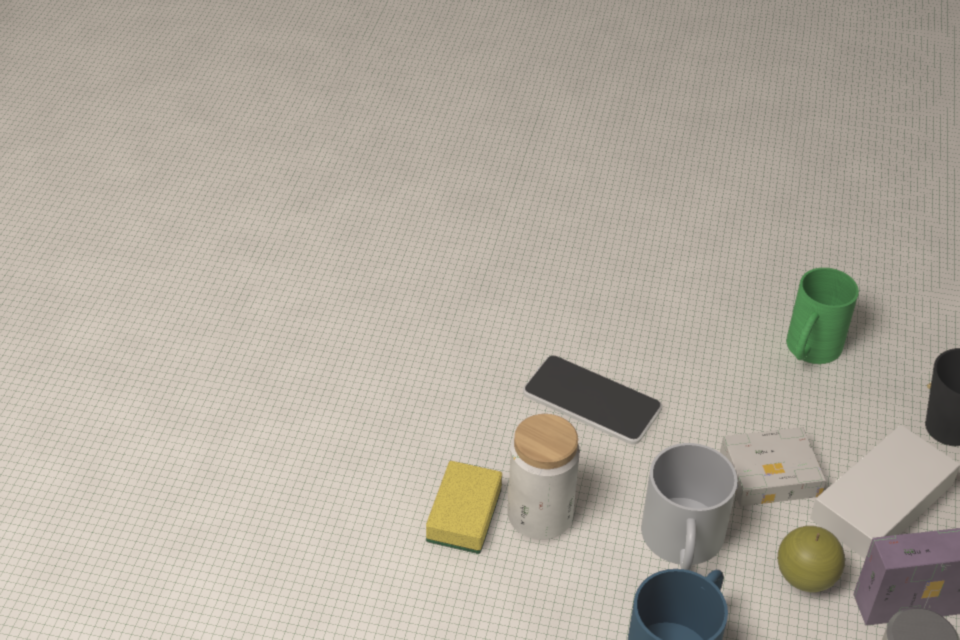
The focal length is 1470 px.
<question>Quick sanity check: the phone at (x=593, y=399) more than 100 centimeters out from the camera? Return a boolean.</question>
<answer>true</answer>
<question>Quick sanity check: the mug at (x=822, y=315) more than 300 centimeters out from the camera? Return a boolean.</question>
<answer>false</answer>
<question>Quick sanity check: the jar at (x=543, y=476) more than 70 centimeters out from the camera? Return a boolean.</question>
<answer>true</answer>
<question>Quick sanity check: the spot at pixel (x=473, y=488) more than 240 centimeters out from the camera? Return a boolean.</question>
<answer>false</answer>
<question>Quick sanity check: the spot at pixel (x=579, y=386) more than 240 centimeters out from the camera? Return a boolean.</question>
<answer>false</answer>
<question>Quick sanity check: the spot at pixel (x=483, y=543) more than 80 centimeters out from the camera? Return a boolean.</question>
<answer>true</answer>
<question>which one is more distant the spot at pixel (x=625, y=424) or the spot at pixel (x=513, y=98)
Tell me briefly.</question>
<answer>The spot at pixel (x=513, y=98) is deeper.</answer>
